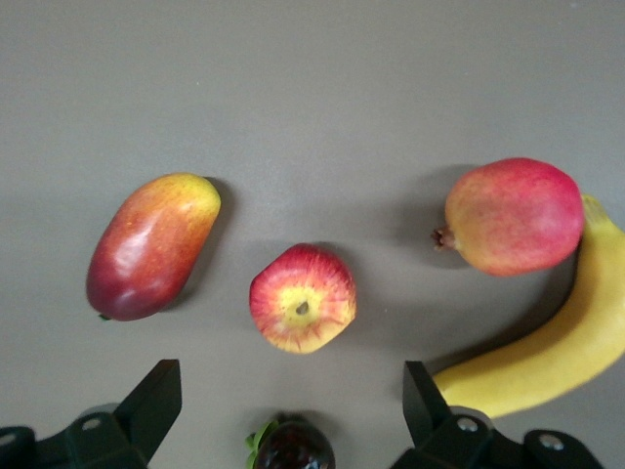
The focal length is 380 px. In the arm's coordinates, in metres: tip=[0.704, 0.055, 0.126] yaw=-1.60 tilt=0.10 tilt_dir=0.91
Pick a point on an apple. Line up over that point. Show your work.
Apple: at (303, 297)
Spot straight below the gripper: (308, 337)
Gap right in the picture ≈ -0.004 m
Gap up in the picture ≈ 0.025 m
Picture right, in the arm's axes = (cos(yaw), sin(yaw)) = (cos(-1.60), sin(-1.60)) = (-0.029, -1.000)
Picture up, in the arm's axes = (-sin(yaw), cos(yaw)) = (1.000, -0.029)
Move = gap right × picture right + gap up × picture up = -0.004 × (-0.029, -1.000) + 0.025 × (1.000, -0.029) = (0.025, 0.003) m
Goal = tip + move = (0.704, 0.055) + (0.025, 0.003) = (0.729, 0.058) m
Length of the move = √(0.025² + 0.003²) = 0.025 m
Lined up already (within 0.02 m)? 0.025 ≥ 0.02, so no
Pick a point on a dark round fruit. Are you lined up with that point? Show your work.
Dark round fruit: at (296, 445)
Spot straight below the gripper: (308, 337)
Gap right in the picture ≈ -0.014 m
Gap up in the picture ≈ -0.083 m
Picture right, in the arm's axes = (cos(yaw), sin(yaw)) = (cos(-1.60), sin(-1.60)) = (-0.029, -1.000)
Picture up, in the arm's axes = (-sin(yaw), cos(yaw)) = (1.000, -0.029)
Move = gap right × picture right + gap up × picture up = -0.014 × (-0.029, -1.000) + (-0.083) × (1.000, -0.029) = (-0.083, 0.016) m
Goal = tip + move = (0.704, 0.055) + (-0.083, 0.016) = (0.621, 0.071) m
Length of the move = √((-0.083)² + 0.016²) = 0.085 m
Lined up (within 0.02 m)? 0.085 ≥ 0.02, so no
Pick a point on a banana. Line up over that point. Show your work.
Banana: at (559, 357)
Spot straight below the gripper: (308, 337)
Gap right in the picture ≈ 0.162 m
Gap up in the picture ≈ -0.020 m
Picture right, in the arm's axes = (cos(yaw), sin(yaw)) = (cos(-1.60), sin(-1.60)) = (-0.029, -1.000)
Picture up, in the arm's axes = (-sin(yaw), cos(yaw)) = (1.000, -0.029)
Move = gap right × picture right + gap up × picture up = 0.162 × (-0.029, -1.000) + (-0.020) × (1.000, -0.029) = (-0.025, -0.161) m
Goal = tip + move = (0.704, 0.055) + (-0.025, -0.161) = (0.679, -0.106) m
Length of the move = √((-0.025)² + (-0.161)²) = 0.163 m
Lined up already (within 0.02 m)? 0.163 ≥ 0.02, so no
